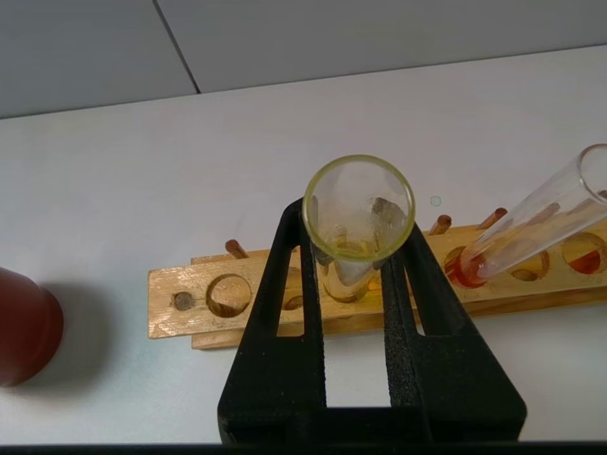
In this photo, of the orange-red tube located at 541,217 and the surface at 205,190, the more distant one is the surface at 205,190.
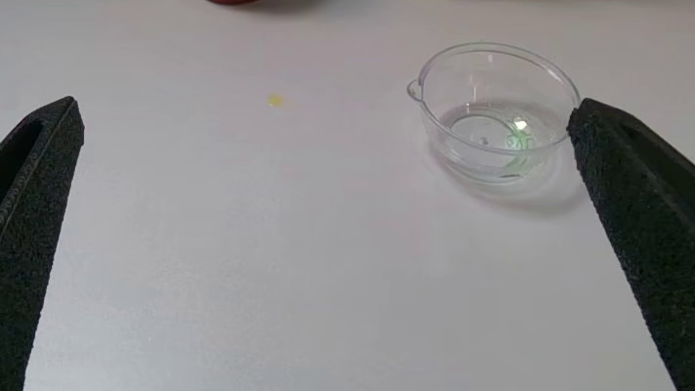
In this photo, of the surface at 164,169 and the surface at 132,376, the more distant one is the surface at 164,169.
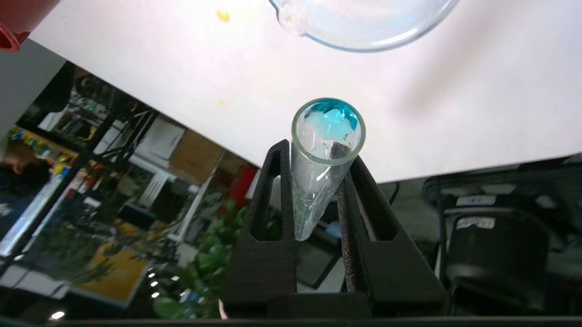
In this photo, of the surface at 383,22 and the surface at 174,53, the more distant one is the surface at 174,53.
